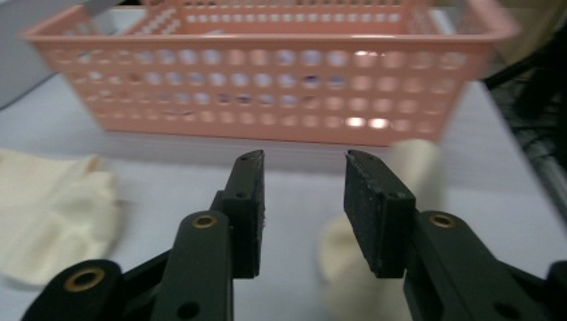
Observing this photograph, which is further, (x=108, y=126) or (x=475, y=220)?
(x=108, y=126)

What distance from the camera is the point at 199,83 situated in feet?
0.62

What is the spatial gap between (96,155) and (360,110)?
193mm

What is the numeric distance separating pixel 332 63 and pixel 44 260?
198mm

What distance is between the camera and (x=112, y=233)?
0.566 ft

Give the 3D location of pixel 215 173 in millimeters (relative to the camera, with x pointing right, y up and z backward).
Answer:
(-46, -9, -201)

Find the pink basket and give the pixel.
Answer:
[294,99]

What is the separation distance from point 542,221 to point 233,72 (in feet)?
0.64

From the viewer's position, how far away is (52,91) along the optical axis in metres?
0.30

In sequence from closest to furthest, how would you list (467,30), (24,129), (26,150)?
(467,30) < (26,150) < (24,129)

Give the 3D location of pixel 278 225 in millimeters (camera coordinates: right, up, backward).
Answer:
(-2, -38, -168)

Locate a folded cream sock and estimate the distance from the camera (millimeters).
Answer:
[54, 213], 184 millimeters

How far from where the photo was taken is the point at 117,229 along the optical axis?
17.5 centimetres

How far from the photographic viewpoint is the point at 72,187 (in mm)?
195

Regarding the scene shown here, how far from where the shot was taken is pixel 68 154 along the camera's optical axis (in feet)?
0.75

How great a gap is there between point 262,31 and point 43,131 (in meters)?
0.25

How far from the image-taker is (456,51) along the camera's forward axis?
0.488 feet

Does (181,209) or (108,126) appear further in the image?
(108,126)

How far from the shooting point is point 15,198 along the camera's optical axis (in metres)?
0.20
